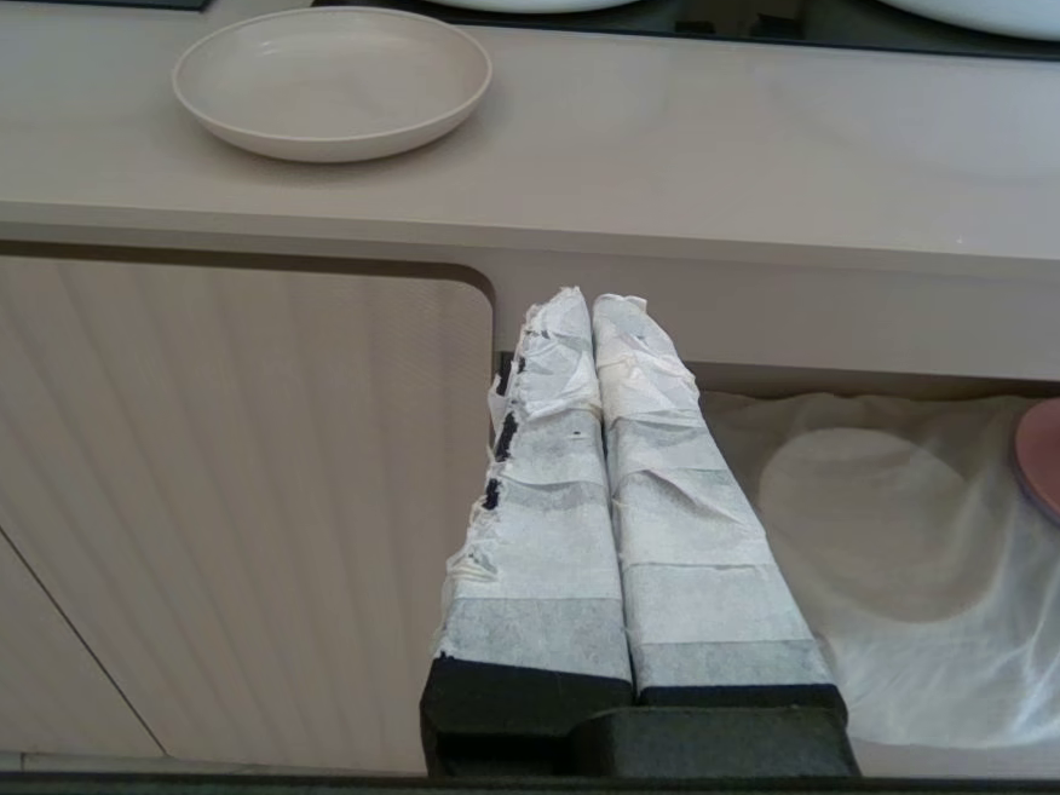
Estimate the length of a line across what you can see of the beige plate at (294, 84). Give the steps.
Physical size ≈ 19.3 cm
Opposite edges: (173, 84), (488, 84)
Size in the image = 488 - 173 = 315 px
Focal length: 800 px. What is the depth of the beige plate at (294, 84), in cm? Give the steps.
Depth = focal length * physical size / size in the image = 800 * 19.3 / 315 = 49.0 cm
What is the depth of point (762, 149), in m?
0.503
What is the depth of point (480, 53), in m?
0.523
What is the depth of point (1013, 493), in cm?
83.4
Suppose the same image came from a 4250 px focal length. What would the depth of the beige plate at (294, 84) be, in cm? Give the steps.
Depth = focal length * physical size / size in the image = 4250 * 19.3 / 315 = 260.4 cm
